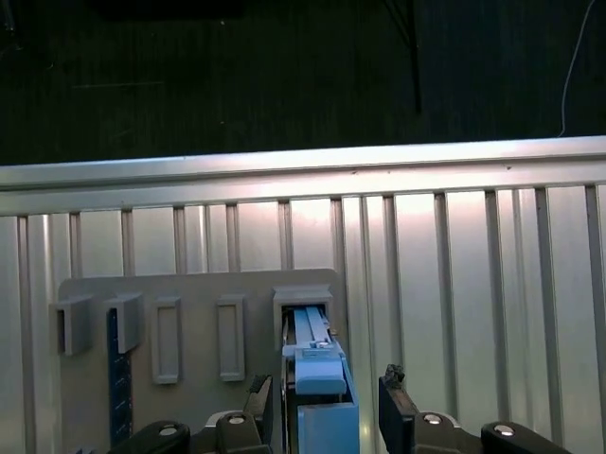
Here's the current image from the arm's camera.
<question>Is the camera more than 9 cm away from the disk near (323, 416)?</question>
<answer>yes</answer>
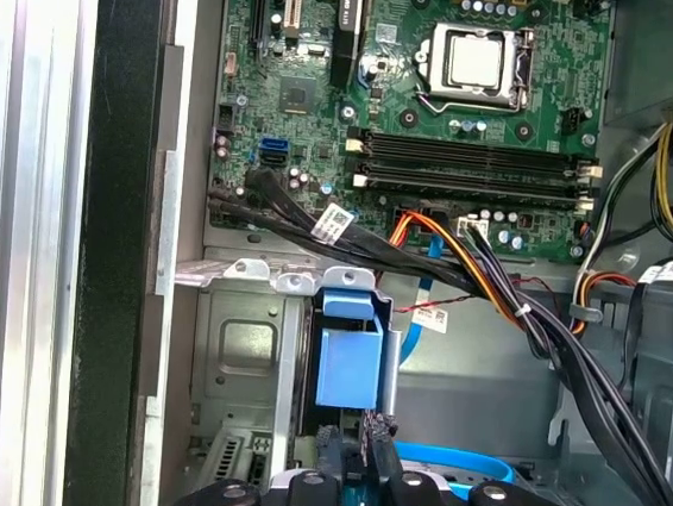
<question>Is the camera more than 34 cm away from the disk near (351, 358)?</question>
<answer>no</answer>
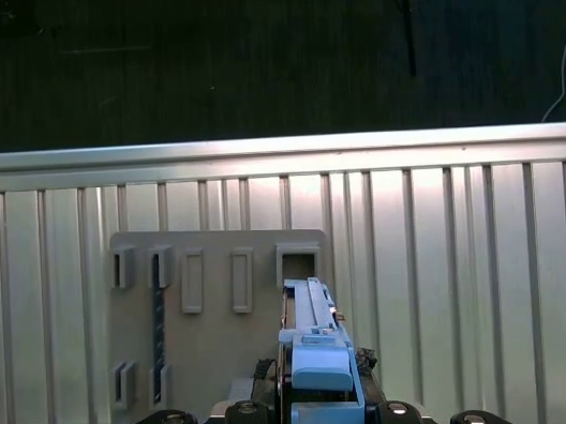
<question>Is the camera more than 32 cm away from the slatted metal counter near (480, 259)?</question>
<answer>yes</answer>
